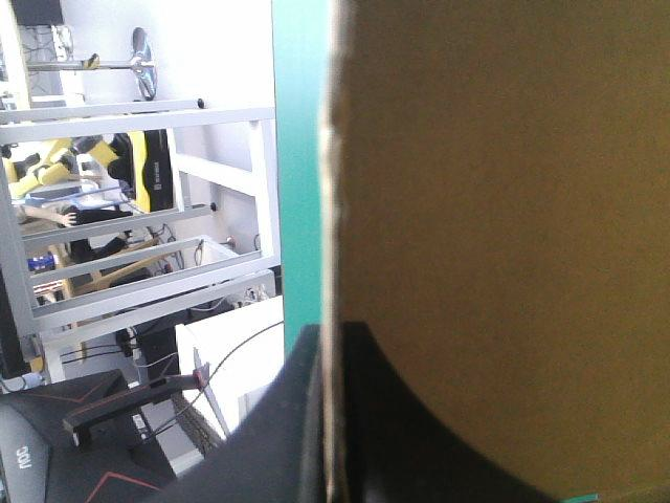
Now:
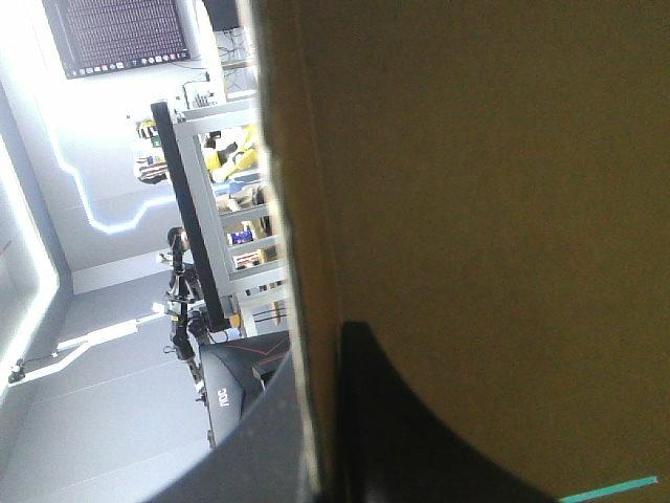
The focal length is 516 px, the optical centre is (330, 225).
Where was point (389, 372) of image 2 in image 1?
on the gripper
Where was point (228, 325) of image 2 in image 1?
[28, 369]
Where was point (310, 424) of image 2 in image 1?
on the gripper
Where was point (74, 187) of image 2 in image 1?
out of view
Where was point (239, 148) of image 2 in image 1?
[42, 161]
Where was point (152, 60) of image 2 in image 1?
out of view
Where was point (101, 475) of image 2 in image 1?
out of view
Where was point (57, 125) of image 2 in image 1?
out of view
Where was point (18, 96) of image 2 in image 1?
out of view
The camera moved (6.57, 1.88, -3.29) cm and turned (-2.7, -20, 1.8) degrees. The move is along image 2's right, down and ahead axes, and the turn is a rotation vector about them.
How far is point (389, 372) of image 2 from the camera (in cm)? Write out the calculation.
Same point in image 1: it moves with the camera, so can't triangulate
Estimated depth ≈ 9.2 cm
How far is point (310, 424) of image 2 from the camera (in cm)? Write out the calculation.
Same point in image 1: it moves with the camera, so can't triangulate
Estimated depth ≈ 7.7 cm
